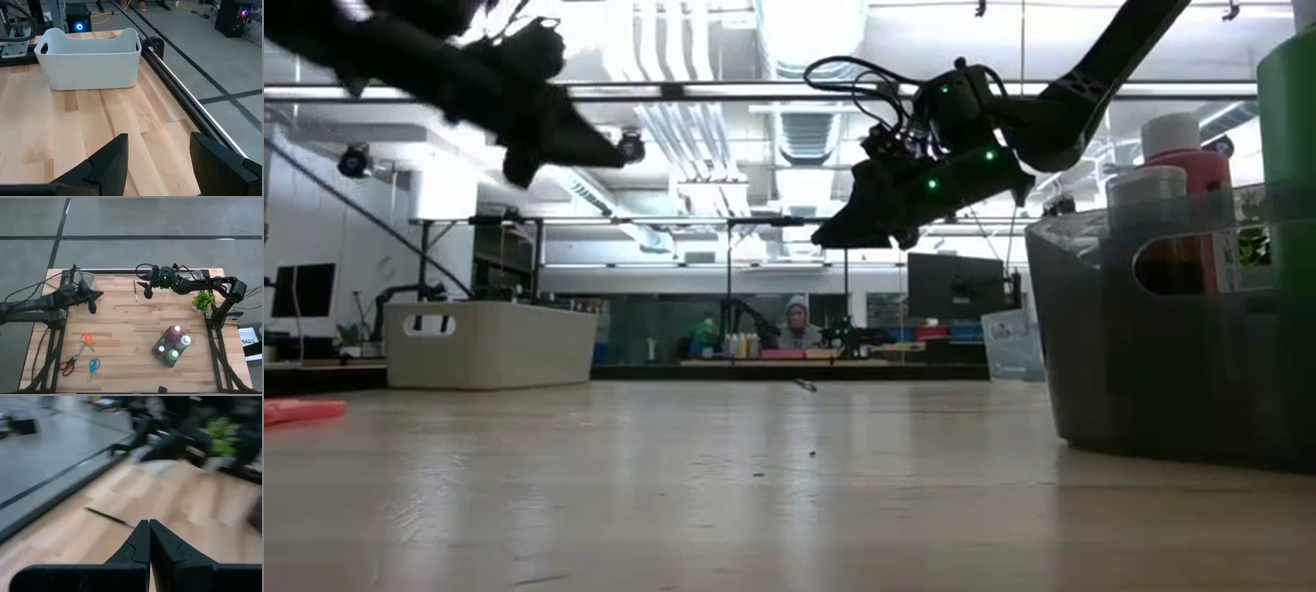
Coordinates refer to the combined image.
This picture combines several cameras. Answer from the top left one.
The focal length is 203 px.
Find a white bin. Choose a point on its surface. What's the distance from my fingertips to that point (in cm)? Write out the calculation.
Where the fingertips would meet: at (164, 145), depth ≈ 10.9 cm
White bin: at (87, 56), depth ≈ 35.9 cm
Forward = object depth - fingertip depth = 35.9 - 10.9 = 25.0 cm
Right of the fingertips ≈ -11.3 cm
Down from the fingertips ≈ -11.7 cm
Straight-line distance = √(forward² + right² + down²) = √(25.0² + (-11.3)² + (-11.7)²) = 29.8 cm
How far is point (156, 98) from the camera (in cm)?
40.6
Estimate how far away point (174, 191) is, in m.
0.255
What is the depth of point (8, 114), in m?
0.347
